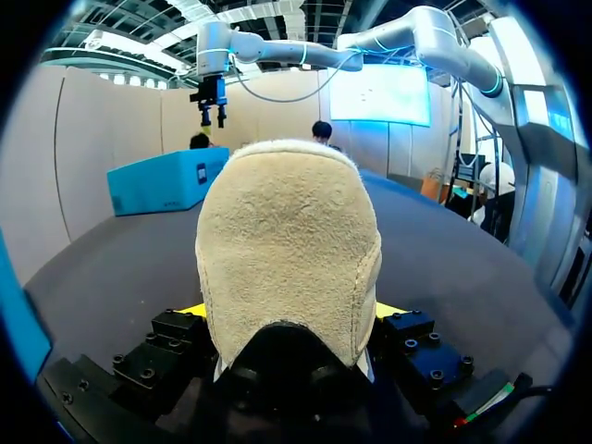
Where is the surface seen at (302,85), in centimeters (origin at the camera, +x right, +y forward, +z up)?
(10.4, 192.3, 170.5)

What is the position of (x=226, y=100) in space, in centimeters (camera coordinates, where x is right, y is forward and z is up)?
(-22.5, 52.1, 41.7)

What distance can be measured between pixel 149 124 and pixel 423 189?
3008 mm

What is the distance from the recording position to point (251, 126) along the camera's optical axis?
2.25m

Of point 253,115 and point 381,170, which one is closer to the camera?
point 381,170

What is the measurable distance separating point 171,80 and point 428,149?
5.28 m

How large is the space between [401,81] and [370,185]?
166.2 cm

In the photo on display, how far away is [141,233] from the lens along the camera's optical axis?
295 mm

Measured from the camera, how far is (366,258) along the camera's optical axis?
0.06 meters

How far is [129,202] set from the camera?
1.295ft

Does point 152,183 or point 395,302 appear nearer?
point 395,302

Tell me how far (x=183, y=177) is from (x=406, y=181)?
5.045 feet

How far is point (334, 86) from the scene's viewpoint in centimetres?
165.2

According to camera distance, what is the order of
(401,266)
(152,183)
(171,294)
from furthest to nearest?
(152,183), (401,266), (171,294)

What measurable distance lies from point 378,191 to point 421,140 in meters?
1.81

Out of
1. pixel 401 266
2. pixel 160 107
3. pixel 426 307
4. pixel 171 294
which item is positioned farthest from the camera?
pixel 160 107

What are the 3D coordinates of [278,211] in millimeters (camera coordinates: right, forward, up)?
(-5, 58, 4)

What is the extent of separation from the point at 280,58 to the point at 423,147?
1907 mm

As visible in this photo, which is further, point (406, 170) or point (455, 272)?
point (406, 170)

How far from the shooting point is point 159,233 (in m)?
0.29

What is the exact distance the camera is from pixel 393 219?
1.067ft

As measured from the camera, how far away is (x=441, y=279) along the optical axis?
16.4 cm

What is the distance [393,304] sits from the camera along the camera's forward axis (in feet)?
0.47
